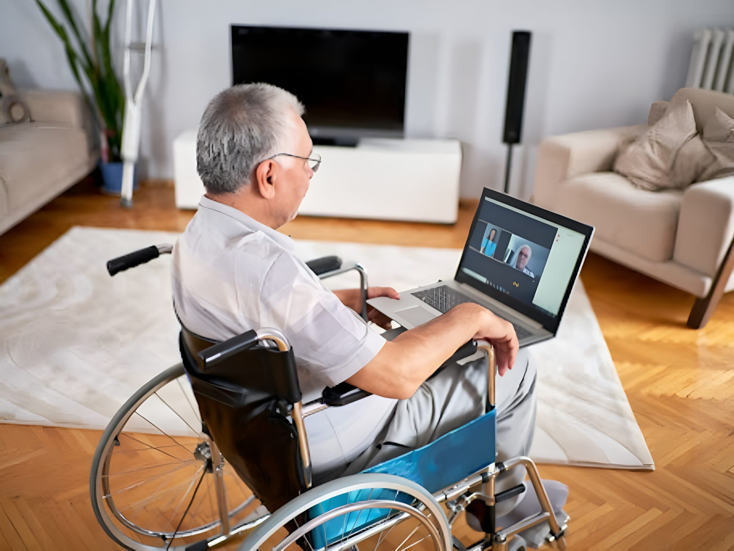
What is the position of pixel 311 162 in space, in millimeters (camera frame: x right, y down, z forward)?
(-101, -205, 1217)

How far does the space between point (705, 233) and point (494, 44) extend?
5.74 feet

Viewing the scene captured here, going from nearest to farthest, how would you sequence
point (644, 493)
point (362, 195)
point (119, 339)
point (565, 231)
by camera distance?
point (565, 231)
point (644, 493)
point (119, 339)
point (362, 195)

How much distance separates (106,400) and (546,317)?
136 cm

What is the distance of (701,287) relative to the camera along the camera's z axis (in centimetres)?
252

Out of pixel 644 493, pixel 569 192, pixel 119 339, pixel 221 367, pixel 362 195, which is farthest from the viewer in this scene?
pixel 362 195

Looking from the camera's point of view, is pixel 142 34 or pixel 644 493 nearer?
pixel 644 493

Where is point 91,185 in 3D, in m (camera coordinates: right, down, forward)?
(-1.69, -0.55, 4.11)

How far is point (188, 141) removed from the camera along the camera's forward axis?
143 inches

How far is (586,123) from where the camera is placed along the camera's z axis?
3.75 m

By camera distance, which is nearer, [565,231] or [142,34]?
[565,231]

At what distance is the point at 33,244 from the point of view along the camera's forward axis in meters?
3.21

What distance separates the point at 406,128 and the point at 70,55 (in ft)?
6.37

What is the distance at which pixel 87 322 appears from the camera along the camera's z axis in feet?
8.23

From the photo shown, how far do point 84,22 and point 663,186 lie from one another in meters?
3.26

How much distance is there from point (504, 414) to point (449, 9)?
283 centimetres

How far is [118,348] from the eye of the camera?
2.35 metres

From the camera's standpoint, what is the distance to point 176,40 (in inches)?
152

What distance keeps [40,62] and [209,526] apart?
3.43 meters

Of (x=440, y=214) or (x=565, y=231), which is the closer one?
(x=565, y=231)

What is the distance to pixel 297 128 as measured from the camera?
113 centimetres

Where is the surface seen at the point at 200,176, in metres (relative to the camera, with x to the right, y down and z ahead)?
(-0.29, -0.17, 1.16)

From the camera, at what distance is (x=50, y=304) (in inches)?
103
